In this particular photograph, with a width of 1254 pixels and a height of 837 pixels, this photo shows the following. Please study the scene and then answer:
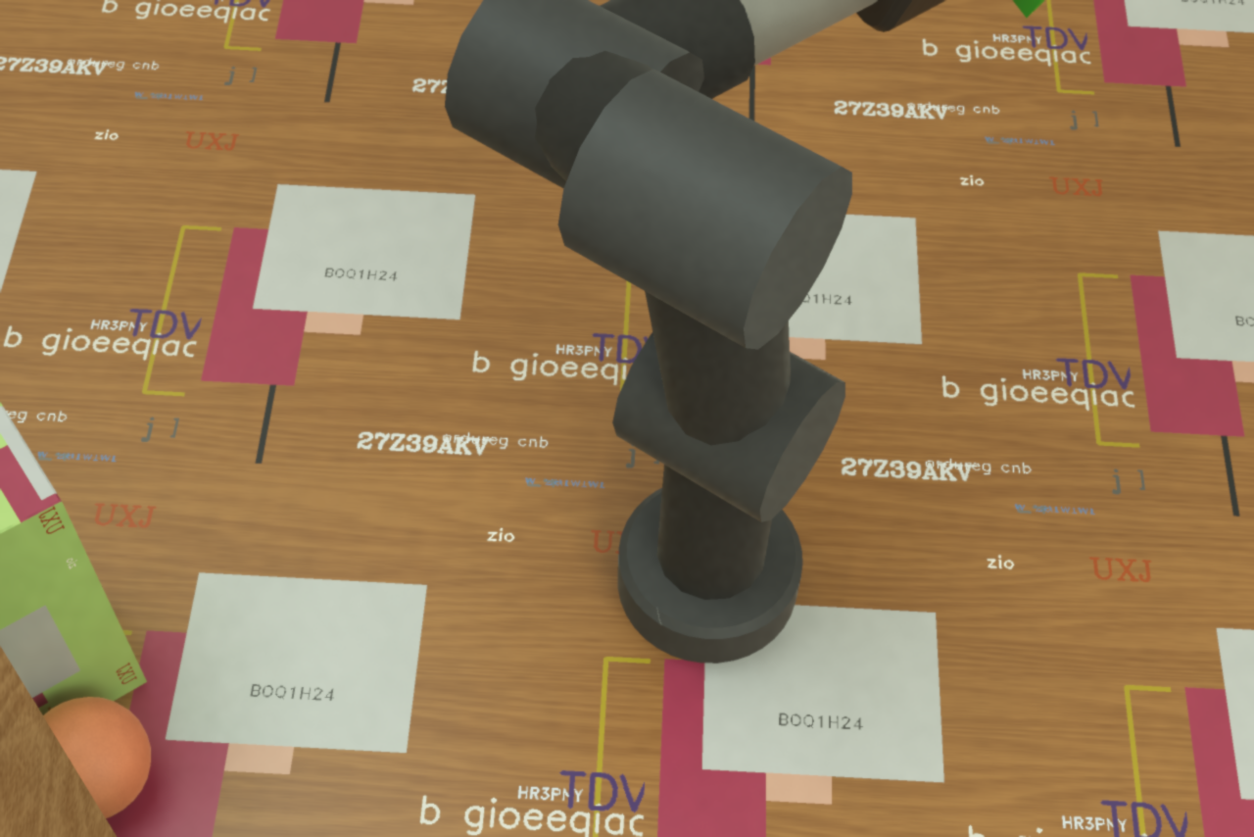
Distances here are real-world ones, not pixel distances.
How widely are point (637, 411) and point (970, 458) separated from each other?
0.885ft

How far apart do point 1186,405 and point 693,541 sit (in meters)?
0.322

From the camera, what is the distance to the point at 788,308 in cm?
62.6

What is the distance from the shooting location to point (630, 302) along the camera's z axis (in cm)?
101.1

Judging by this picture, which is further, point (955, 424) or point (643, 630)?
point (955, 424)

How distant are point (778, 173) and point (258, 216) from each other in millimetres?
528

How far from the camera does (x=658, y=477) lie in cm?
94.8

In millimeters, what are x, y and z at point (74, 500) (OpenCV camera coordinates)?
(-287, 43, 932)

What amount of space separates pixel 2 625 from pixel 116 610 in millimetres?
130

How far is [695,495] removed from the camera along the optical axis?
0.794m

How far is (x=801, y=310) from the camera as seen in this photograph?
1.011 metres

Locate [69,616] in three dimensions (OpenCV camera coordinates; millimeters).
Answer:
(-247, 88, 795)

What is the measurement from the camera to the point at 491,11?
26.75 inches

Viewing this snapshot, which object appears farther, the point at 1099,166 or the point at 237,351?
the point at 1099,166

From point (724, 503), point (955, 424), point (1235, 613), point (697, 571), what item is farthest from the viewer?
point (955, 424)

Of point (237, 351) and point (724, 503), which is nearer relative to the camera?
point (724, 503)

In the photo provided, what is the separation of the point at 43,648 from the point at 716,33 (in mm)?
402

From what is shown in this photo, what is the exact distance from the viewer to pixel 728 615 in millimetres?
866

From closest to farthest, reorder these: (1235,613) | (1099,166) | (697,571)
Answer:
1. (697,571)
2. (1235,613)
3. (1099,166)

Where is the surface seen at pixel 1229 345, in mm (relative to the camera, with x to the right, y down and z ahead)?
(338, -41, 1005)

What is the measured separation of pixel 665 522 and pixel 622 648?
0.086 metres

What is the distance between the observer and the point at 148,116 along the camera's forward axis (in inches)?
42.49

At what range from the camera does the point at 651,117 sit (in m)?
0.595
